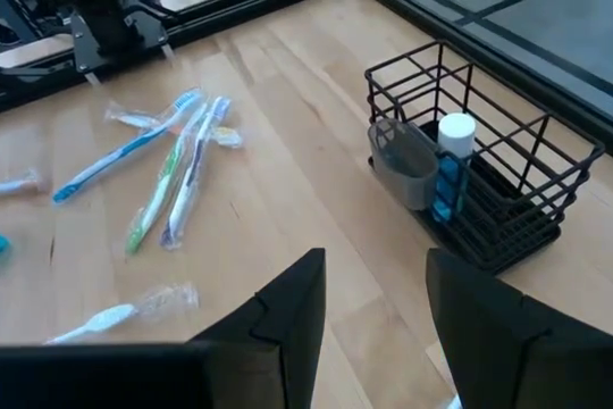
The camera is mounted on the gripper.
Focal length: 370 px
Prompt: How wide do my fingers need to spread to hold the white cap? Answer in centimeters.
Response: 2.1

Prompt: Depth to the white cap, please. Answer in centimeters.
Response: 22.9

